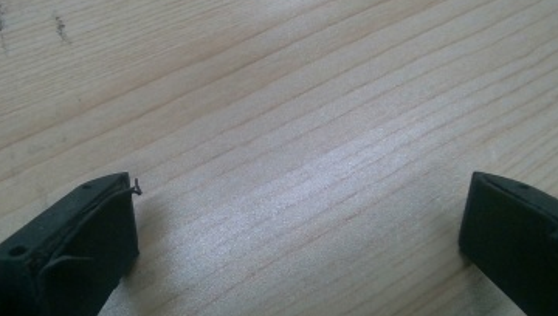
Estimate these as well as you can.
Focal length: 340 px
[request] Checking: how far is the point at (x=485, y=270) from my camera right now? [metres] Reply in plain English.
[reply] It's about 0.083 m away.
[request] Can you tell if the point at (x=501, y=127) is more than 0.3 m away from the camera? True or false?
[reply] false
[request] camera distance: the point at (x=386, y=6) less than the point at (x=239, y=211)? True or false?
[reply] false
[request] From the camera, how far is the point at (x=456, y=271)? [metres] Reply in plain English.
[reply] It's 0.101 m away.
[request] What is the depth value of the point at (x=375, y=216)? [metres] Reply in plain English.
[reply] It's 0.106 m away.
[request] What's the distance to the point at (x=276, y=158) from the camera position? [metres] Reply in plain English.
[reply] Maybe 0.111 m.
